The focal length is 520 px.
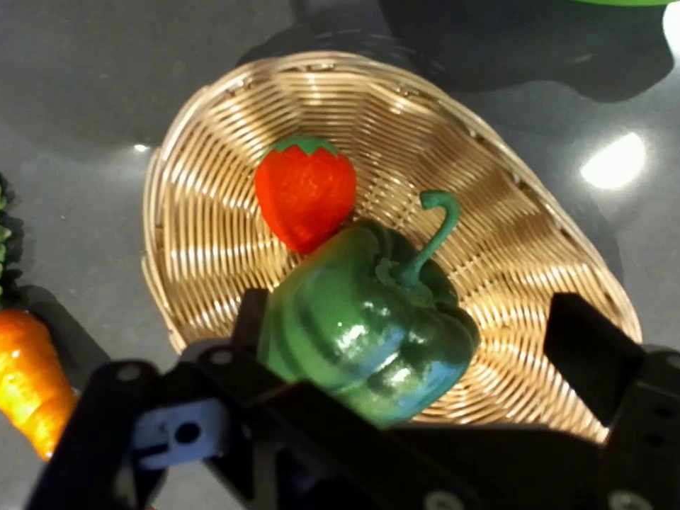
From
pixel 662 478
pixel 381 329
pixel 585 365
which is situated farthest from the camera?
pixel 381 329

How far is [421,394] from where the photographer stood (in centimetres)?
18.7

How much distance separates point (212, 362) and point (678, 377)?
0.326 ft

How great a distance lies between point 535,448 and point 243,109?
0.170 m

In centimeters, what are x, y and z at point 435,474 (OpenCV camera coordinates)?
(1.3, 3.1, 7.4)

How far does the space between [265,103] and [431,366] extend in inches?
4.87

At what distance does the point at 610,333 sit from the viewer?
0.134 meters

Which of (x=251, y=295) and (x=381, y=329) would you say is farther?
(x=381, y=329)

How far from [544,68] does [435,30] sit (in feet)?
0.173

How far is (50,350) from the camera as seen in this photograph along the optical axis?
0.877 feet

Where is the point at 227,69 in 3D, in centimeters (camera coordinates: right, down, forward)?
(-5.6, -9.2, 25.5)

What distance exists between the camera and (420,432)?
9.6 cm

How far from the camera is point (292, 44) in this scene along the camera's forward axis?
25.0cm

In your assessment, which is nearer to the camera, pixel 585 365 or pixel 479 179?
pixel 585 365

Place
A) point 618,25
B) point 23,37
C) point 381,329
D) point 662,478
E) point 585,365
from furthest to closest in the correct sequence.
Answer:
point 23,37, point 618,25, point 381,329, point 585,365, point 662,478

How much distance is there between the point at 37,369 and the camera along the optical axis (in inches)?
10.08

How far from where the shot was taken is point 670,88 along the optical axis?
0.241m

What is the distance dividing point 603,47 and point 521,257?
103 mm

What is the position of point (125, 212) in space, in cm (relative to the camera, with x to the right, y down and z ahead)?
(-11.4, -2.3, 27.3)

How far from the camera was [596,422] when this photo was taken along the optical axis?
8.70 inches

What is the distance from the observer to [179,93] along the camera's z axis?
0.259 metres

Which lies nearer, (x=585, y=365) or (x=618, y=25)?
(x=585, y=365)

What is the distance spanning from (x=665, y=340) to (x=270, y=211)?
204mm
